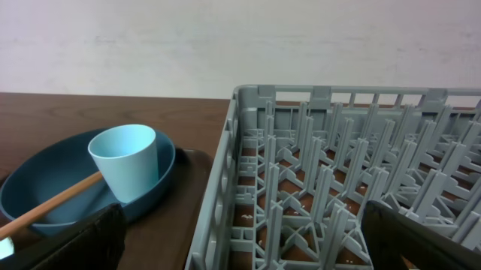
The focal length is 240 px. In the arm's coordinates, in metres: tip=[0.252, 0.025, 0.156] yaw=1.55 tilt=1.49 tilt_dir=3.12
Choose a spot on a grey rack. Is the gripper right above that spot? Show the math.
Grey rack: pixel (296, 196)
Going straight down, the gripper lands: below the picture
Offset right in the picture ≈ 0.068 m
Offset up in the picture ≈ 0.171 m
Picture right, in the arm's axes = (cos(yaw), sin(yaw)) = (cos(1.55), sin(1.55)) = (0.021, 1.000)
Picture up, in the arm's axes = (-sin(yaw), cos(yaw)) = (-1.000, 0.021)
Move = offset right × picture right + offset up × picture up = 0.068 × (0.021, 1.000) + 0.171 × (-1.000, 0.021) = (-0.170, 0.072) m
New position = tip + move = (0.252, 0.025) + (-0.170, 0.072) = (0.082, 0.097) m
Distance to move = √((-0.170)² + 0.072²) = 0.185 m
Lined up (within 0.02 m)? 0.185 ≥ 0.02, so no
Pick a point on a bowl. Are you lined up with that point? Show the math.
Bowl: pixel (61, 165)
Going straight down, the gripper lands: below the picture
Offset right in the picture ≈ -0.257 m
Offset up in the picture ≈ 0.210 m
Picture right, in the arm's axes = (cos(yaw), sin(yaw)) = (cos(1.55), sin(1.55)) = (0.021, 1.000)
Picture up, in the arm's axes = (-sin(yaw), cos(yaw)) = (-1.000, 0.021)
Move = offset right × picture right + offset up × picture up = -0.257 × (0.021, 1.000) + 0.210 × (-1.000, 0.021) = (-0.215, -0.253) m
New position = tip + move = (0.252, 0.025) + (-0.215, -0.253) = (0.037, -0.228) m
Distance to move = √((-0.215)² + (-0.253)²) = 0.332 m
Lined up (within 0.02 m)? 0.332 ≥ 0.02, so no
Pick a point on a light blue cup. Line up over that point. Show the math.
Light blue cup: pixel (122, 147)
Going straight down, the gripper lands: below the picture
Offset right in the picture ≈ -0.151 m
Offset up in the picture ≈ 0.194 m
Picture right, in the arm's axes = (cos(yaw), sin(yaw)) = (cos(1.55), sin(1.55)) = (0.021, 1.000)
Picture up, in the arm's axes = (-sin(yaw), cos(yaw)) = (-1.000, 0.021)
Move = offset right × picture right + offset up × picture up = -0.151 × (0.021, 1.000) + 0.194 × (-1.000, 0.021) = (-0.197, -0.147) m
New position = tip + move = (0.252, 0.025) + (-0.197, -0.147) = (0.055, -0.122) m
Distance to move = √((-0.197)² + (-0.147)²) = 0.246 m
Lined up before the move (within 0.02 m)? 0.246 ≥ 0.02, so no
